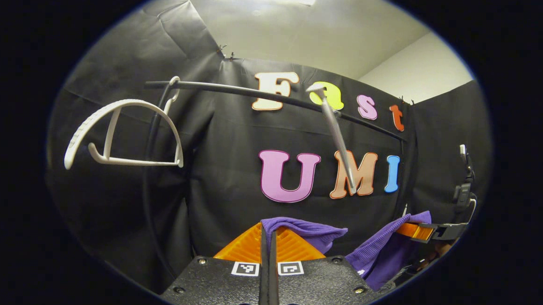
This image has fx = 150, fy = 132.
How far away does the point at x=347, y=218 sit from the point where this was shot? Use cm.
65.6

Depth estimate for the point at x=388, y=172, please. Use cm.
71.6

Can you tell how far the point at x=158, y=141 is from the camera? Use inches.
14.5

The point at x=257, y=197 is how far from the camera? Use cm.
64.1

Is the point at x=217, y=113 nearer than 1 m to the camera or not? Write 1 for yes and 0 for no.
1

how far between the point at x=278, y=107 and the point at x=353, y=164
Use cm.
51.9

